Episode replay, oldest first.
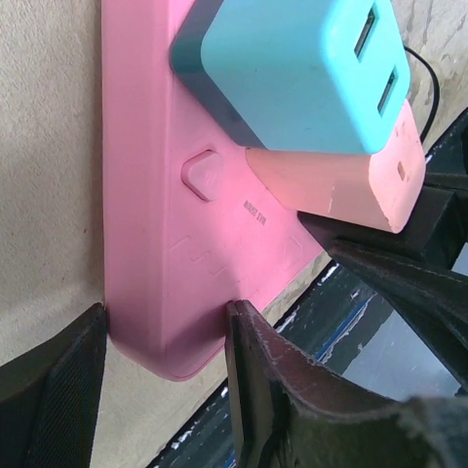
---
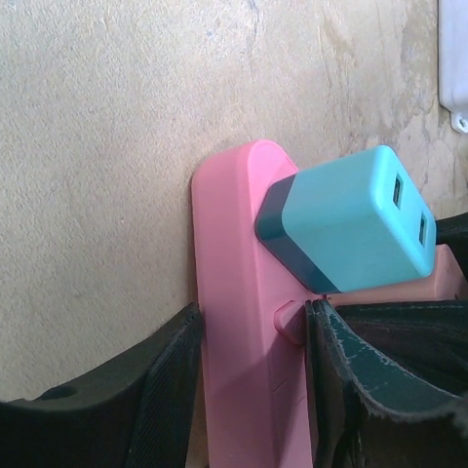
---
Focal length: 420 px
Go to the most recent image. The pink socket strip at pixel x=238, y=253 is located 2 centimetres from the end effector's fingertips.
